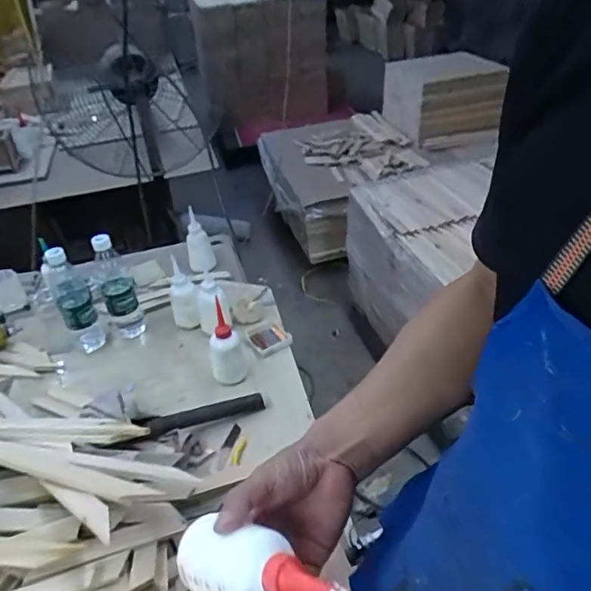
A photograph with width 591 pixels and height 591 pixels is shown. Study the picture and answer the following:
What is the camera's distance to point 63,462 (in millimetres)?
662

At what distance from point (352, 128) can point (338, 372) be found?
114.5 cm

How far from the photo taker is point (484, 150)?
6.939 ft

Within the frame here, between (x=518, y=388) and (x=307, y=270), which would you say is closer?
(x=518, y=388)

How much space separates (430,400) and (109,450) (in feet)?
1.60

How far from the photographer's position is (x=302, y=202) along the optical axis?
236.7 cm

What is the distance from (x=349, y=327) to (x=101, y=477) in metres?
1.47

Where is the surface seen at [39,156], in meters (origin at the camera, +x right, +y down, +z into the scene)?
(-1.208, -0.659, 2.504)

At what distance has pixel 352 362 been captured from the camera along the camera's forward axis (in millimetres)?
2072

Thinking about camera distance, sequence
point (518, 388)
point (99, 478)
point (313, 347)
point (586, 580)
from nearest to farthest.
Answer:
point (586, 580) < point (518, 388) < point (99, 478) < point (313, 347)

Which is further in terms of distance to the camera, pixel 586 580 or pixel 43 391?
pixel 43 391

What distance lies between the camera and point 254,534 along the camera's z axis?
0.40 metres

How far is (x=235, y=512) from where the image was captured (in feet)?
1.35

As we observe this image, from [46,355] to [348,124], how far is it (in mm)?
1841

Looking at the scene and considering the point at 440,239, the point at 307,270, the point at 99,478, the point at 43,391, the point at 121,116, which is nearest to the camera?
the point at 99,478

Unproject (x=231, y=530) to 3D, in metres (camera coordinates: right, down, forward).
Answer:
(-0.049, 0.180, 0.406)

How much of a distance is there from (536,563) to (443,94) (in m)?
2.40

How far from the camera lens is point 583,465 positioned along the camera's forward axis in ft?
0.78

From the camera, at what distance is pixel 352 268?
6.627 feet

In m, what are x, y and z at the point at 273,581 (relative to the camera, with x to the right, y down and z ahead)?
(-0.015, 0.197, 0.365)

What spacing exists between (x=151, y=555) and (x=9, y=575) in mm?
154

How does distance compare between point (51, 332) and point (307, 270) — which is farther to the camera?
point (307, 270)

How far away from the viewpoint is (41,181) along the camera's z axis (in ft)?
6.43
